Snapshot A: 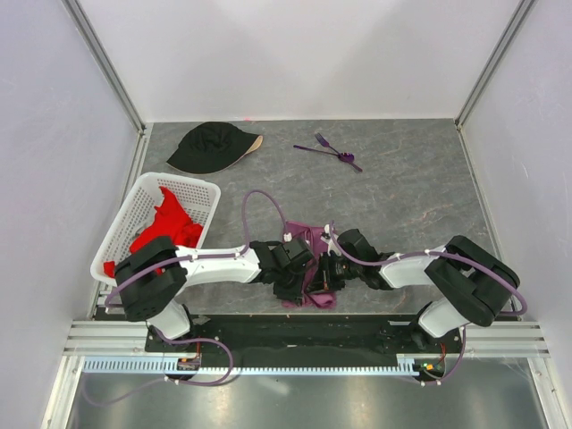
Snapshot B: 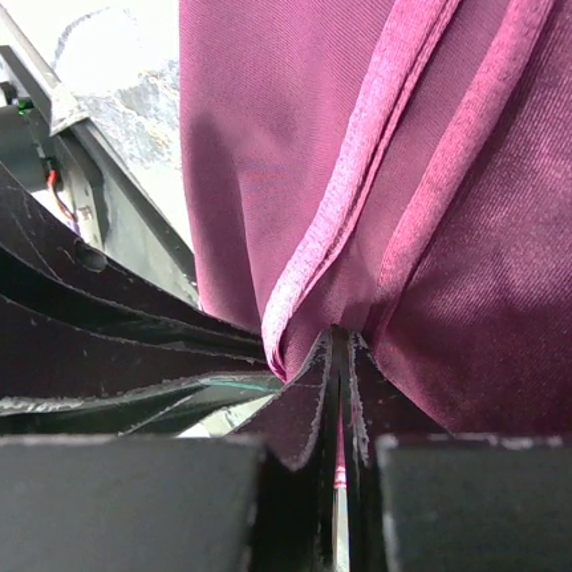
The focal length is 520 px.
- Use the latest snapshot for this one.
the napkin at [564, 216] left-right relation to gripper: right
